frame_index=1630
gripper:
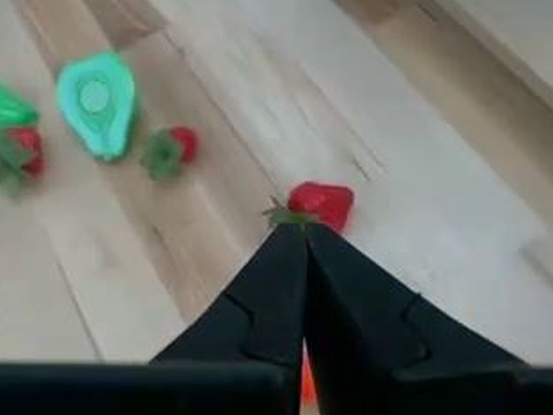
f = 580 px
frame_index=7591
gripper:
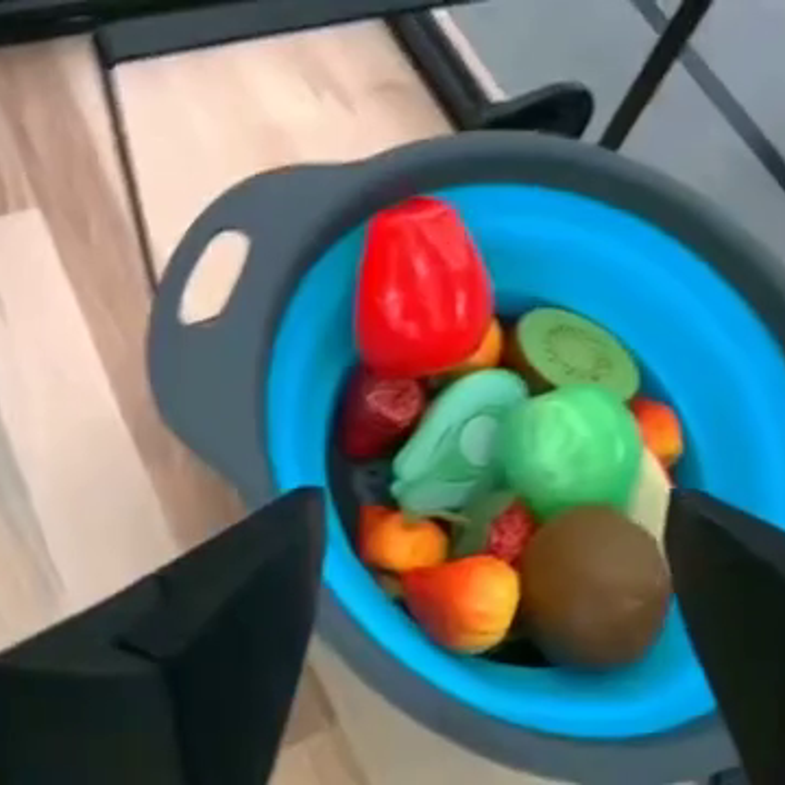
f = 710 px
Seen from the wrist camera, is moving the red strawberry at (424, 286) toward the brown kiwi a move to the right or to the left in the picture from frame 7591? right
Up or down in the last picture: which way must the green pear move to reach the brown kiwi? down
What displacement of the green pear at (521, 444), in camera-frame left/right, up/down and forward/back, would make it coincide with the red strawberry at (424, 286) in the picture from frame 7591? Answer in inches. left by 1.3, up by 2.0, back by 0.3
